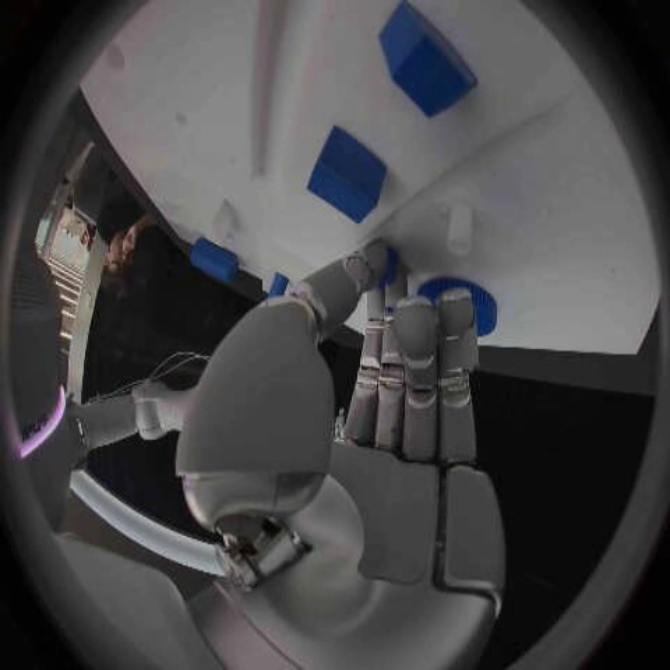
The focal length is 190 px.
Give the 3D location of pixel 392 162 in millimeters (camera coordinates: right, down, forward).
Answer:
(18, -47, 52)

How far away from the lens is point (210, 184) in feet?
0.325

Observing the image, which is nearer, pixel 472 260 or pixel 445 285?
pixel 472 260

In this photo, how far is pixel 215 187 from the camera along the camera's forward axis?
101 mm

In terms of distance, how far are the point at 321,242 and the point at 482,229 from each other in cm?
9.9

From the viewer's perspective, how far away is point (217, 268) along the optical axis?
0.682 ft

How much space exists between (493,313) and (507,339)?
0.063 metres

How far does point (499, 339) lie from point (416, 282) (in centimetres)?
9.9

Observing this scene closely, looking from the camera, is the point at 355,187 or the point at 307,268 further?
the point at 307,268

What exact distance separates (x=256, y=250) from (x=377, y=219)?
152 millimetres

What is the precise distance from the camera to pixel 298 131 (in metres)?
0.051

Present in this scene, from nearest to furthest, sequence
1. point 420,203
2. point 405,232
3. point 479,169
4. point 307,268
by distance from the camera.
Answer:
point 479,169, point 420,203, point 405,232, point 307,268

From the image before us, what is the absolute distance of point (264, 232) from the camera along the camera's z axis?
14.4 cm

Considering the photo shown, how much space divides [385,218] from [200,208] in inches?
5.46

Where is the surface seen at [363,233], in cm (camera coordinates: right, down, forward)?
(1.4, -4.5, 9.7)

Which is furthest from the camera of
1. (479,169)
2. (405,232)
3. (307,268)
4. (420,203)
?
(307,268)

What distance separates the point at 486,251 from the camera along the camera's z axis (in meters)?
0.072

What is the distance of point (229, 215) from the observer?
0.134 meters

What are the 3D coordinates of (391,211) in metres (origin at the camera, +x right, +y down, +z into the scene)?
(0.023, -0.043, 0.073)

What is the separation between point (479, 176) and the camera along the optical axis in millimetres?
46

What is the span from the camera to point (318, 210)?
0.091 meters

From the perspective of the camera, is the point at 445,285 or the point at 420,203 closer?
the point at 420,203

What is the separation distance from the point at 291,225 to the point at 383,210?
72mm
